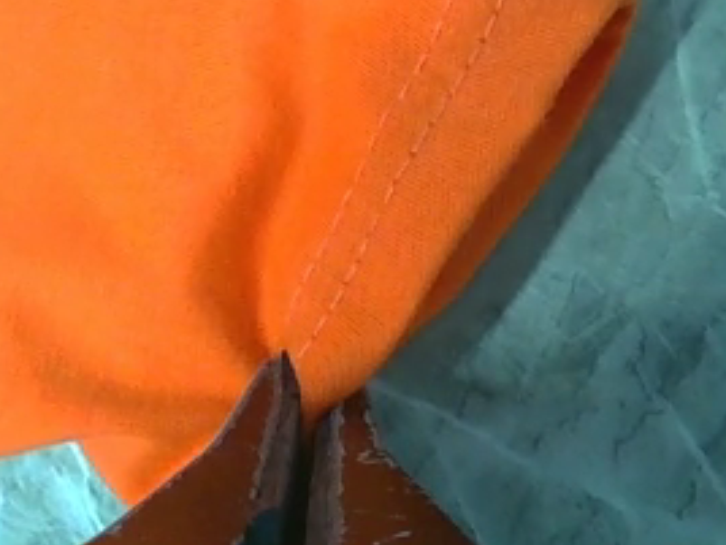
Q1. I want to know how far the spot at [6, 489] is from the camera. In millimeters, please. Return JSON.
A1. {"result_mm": 172}

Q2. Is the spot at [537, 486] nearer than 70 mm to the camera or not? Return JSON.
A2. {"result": false}

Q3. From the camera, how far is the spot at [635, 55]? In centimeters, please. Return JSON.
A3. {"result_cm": 14.1}

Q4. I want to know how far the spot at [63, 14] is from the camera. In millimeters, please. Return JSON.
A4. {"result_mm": 159}

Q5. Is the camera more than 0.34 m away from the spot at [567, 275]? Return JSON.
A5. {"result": false}

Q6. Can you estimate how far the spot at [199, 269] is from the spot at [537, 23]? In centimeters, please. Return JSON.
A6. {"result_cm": 5.8}

